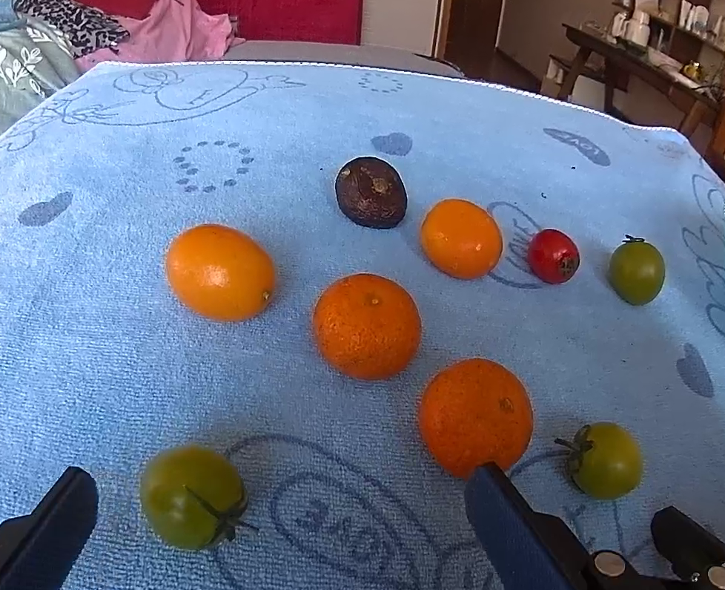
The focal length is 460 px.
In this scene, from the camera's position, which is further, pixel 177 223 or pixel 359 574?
pixel 177 223

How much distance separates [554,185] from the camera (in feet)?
1.059

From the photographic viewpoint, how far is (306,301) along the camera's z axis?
0.636 ft

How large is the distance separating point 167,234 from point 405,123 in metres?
0.229

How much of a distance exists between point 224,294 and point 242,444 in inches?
2.21

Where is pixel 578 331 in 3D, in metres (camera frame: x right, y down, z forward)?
(0.110, 0.016, 0.211)

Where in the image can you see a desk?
(634, 50)

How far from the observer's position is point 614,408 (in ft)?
0.591

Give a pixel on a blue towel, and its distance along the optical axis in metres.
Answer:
[27,324], 0.157 metres

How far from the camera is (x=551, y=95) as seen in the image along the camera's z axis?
2.679m

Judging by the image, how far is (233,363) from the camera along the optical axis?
6.43 inches

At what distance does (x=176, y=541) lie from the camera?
3.90 inches

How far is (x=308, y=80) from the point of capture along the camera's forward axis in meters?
0.415

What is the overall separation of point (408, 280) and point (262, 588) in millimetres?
148

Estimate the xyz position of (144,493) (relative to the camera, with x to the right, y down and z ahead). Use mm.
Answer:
(-57, 52, 102)

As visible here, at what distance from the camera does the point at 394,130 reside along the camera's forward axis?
0.343m

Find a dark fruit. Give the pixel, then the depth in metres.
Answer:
(371, 192), 0.234 metres

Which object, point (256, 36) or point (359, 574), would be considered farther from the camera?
point (256, 36)

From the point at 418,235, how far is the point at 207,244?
12.0cm

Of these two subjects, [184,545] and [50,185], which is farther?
[50,185]
